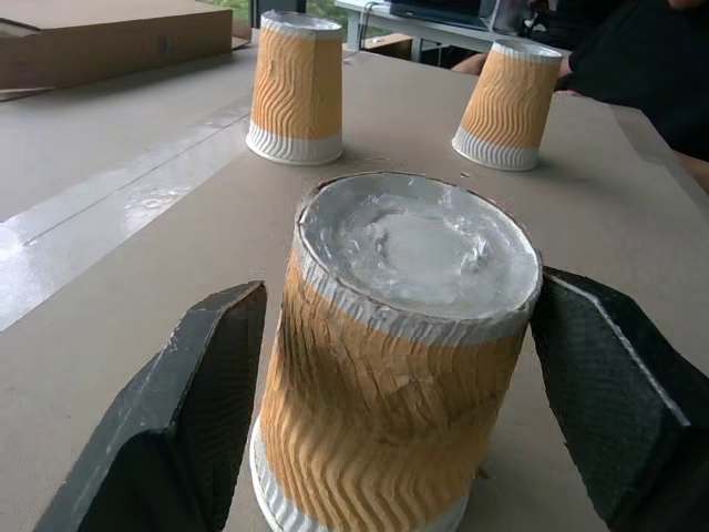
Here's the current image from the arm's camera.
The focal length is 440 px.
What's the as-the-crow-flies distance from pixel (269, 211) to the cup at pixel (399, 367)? 18.5 cm
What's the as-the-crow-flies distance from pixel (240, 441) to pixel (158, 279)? 12.0 cm
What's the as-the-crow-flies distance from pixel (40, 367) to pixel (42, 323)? 2.3 cm
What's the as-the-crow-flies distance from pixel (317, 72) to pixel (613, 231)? 21.1 cm
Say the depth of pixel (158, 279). 18.6 cm
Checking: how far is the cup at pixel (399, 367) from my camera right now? 7.5 cm
